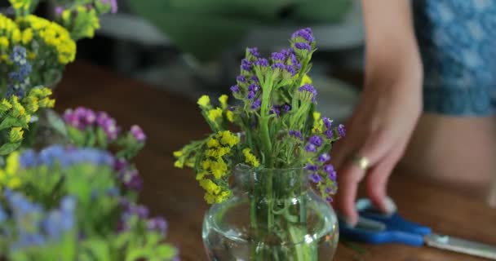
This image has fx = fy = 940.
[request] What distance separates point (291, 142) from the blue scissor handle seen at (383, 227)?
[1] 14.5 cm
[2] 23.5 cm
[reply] [2]
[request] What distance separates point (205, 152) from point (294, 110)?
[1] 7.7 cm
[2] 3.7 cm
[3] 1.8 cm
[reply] [1]
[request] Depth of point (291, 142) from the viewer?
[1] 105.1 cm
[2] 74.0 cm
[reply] [2]
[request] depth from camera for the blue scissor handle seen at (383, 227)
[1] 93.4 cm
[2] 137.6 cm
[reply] [1]
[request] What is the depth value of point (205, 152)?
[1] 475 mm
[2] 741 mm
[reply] [2]
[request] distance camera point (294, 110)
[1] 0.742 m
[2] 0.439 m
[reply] [1]
